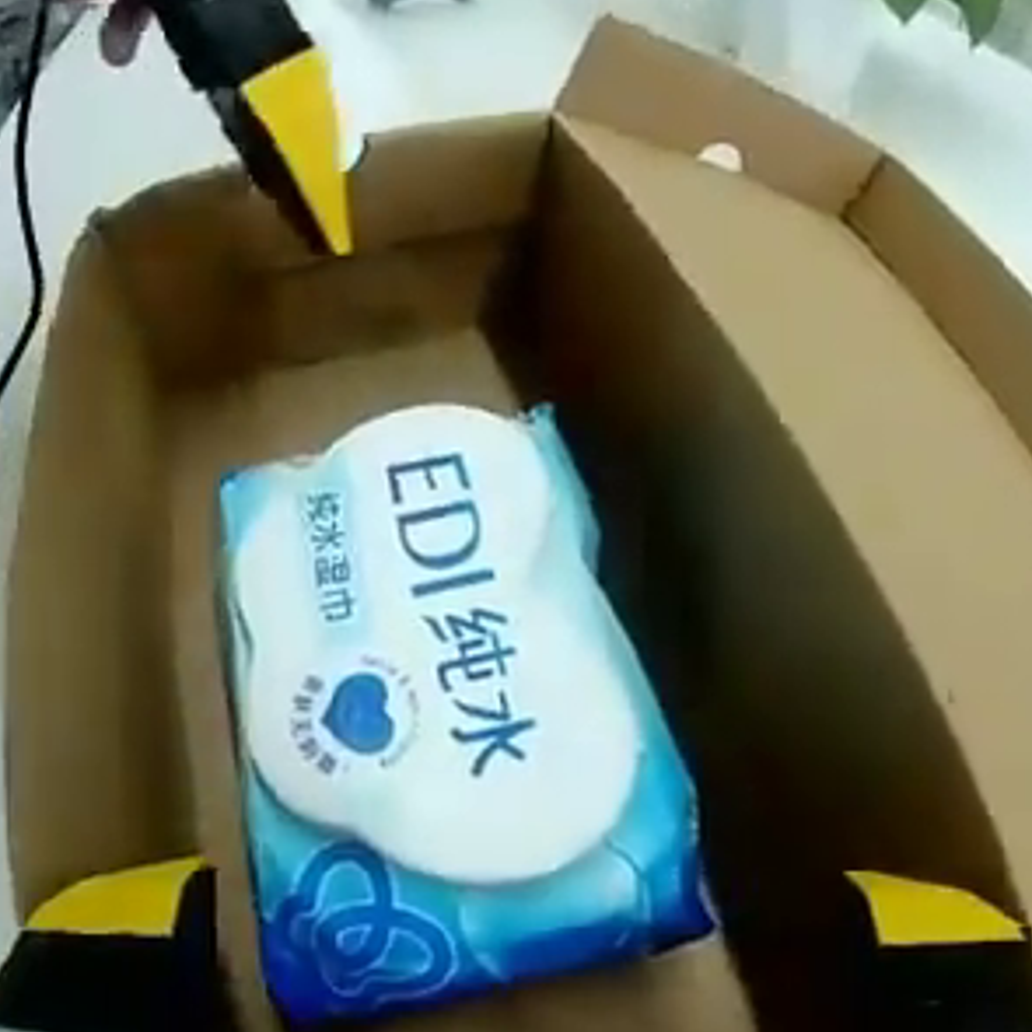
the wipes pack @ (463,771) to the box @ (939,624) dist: 9.1 cm
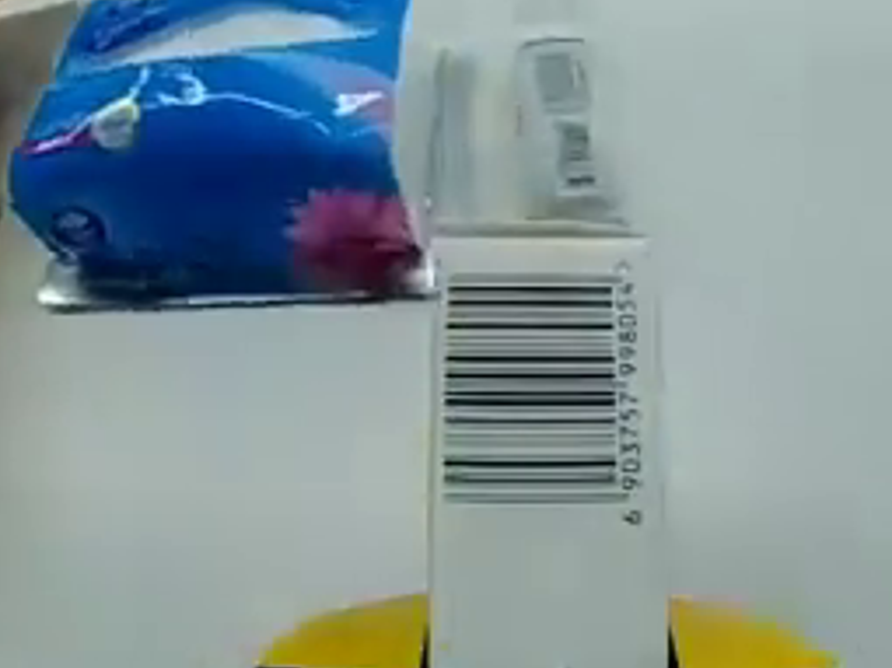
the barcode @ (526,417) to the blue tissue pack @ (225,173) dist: 14.9 cm
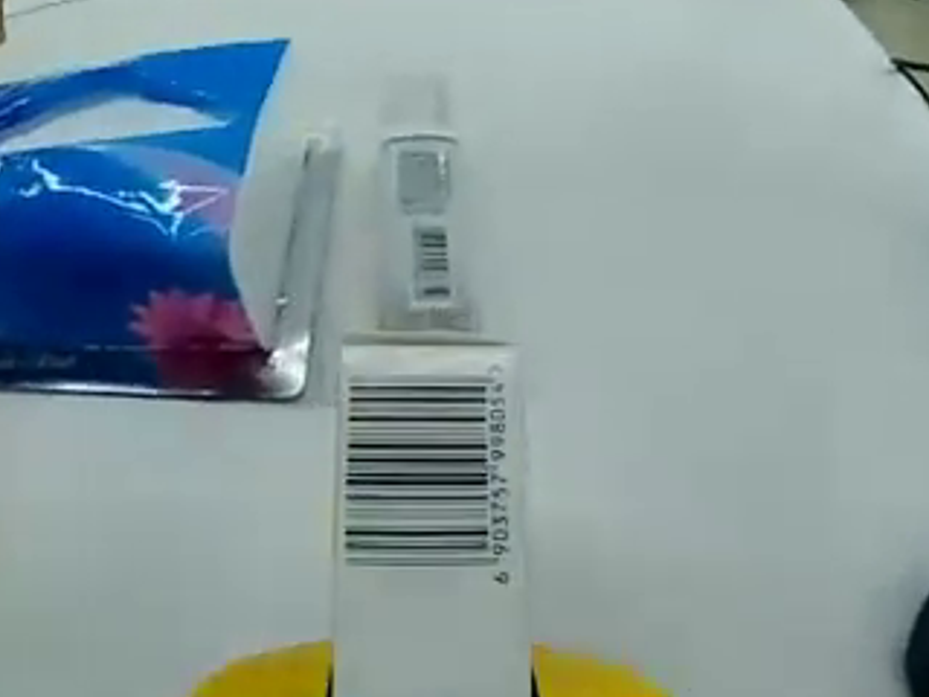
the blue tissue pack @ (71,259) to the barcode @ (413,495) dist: 12.2 cm
